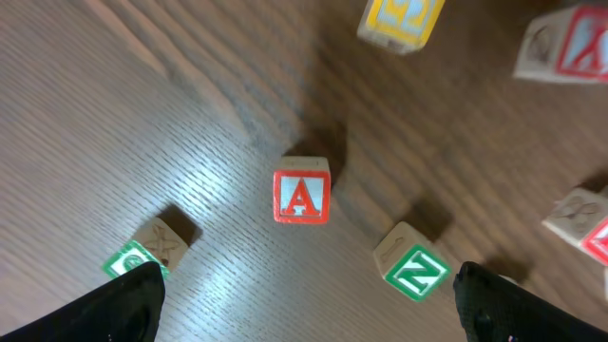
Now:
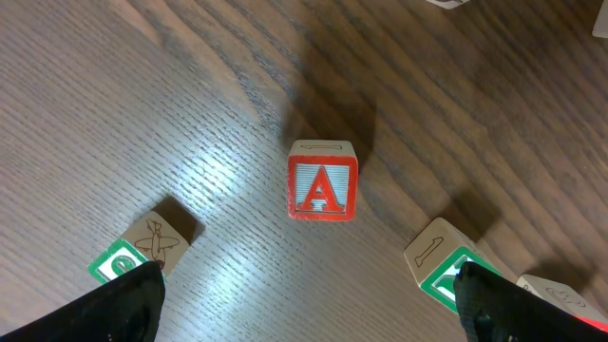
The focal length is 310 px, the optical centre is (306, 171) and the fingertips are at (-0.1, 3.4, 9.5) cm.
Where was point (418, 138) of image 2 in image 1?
[382, 155]
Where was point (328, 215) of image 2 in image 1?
[307, 218]
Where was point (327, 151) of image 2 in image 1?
[306, 166]
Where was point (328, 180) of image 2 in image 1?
[306, 190]
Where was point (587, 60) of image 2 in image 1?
[512, 94]
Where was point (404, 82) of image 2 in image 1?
[369, 110]
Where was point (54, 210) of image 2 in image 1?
[69, 217]
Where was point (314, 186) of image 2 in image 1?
[295, 195]
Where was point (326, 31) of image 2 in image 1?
[305, 70]
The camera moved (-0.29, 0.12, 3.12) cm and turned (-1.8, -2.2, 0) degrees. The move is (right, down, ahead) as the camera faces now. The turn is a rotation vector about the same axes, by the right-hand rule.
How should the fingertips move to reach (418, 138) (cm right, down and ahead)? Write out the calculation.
Match in image 1: (382, 155)
Lens distortion: small
With the camera's turn undone = (382, 155) rotated by (1.8, 2.2, 0) degrees = (395, 145)
Disparity in x = 395 - 418 = -23 px
Pixels from centre = 395 - 306 = 89 px
Depth = (focal length * move right - pixels from centre * move ahead) / disparity = (310 * (-0.29) - 89 * 3.12) / (-23) = (-89.9 - 277.68) / (-23) = -367.58 / (-23) = 16.0 cm
Right of the camera = (x - centre x) * depth / focal length = (418 - 306) * 16.0 / 310 = 5.8 cm
Down from the camera = (y - centre y) * depth / focal length = (138 - 171) * 16.0 / 310 = -1.7 cm
From the fingertips = (right, down, depth) - fingertips = (5.8, -1.7, 16.0) - (-0.1, 3.4, 9.5) = (5.9, -5.1, 6.5) cm
If I closed now, would that point be between the fingertips? no
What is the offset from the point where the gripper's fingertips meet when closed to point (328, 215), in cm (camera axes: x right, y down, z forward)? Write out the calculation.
Match in image 1: (307, 218)
Lens distortion: small
With the camera's turn undone = (307, 218) rotated by (1.8, 2.2, 0) degrees = (319, 208)
Disparity in x = 319 - 328 = -9 px, too small to triangulate
Depth by eye ~ 13.7 cm
Right of the camera = (x - centre x) * depth / focal length = (328 - 306) * 13.7 / 310 = 1.0 cm
Down from the camera = (y - centre y) * depth / focal length = (215 - 171) * 13.7 / 310 = 1.9 cm
From the fingertips = (right, down, depth) - fingertips = (1.0, 1.9, 13.7) - (-0.1, 3.4, 9.5) = (1.1, -1.5, 4.2) cm
If I closed now, would that point be between the fingertips? no
